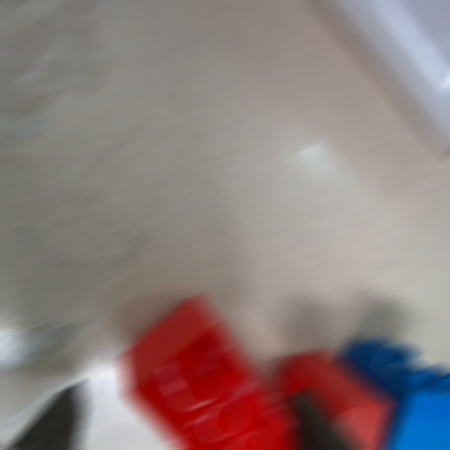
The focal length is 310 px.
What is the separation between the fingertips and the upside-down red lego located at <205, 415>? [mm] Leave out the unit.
8
